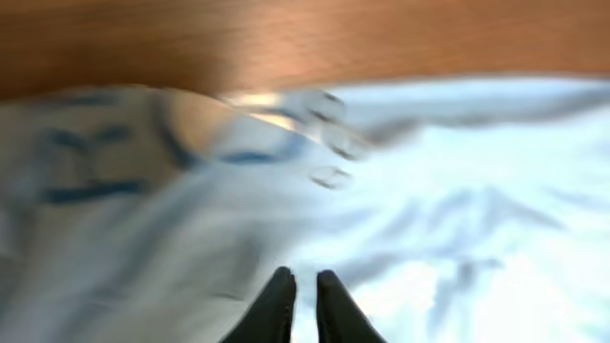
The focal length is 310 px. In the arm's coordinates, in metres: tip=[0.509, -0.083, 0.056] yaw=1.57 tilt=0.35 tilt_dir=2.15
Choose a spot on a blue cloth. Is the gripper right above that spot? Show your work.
Blue cloth: pixel (457, 191)
Going straight down, the gripper lands at: (268, 210)
Offset right in the image ≈ 0.111 m
Offset up in the image ≈ 0.000 m
Image right, in the arm's axes = (cos(yaw), sin(yaw)) = (cos(1.57), sin(1.57)) = (0.001, 1.000)
Image up, in the arm's axes = (-sin(yaw), cos(yaw)) = (-1.000, 0.001)
Move = offset right × image right + offset up × image up = 0.111 × (0.001, 1.000) + 0.000 × (-1.000, 0.001) = (0.000, 0.111) m
Target = tip + move = (0.509, -0.083) + (0.000, 0.111) = (0.509, 0.028) m
Distance to move = √(0.000² + 0.111²) = 0.111 m
Lined up (within 0.02 m)? 0.111 ≥ 0.02, so no
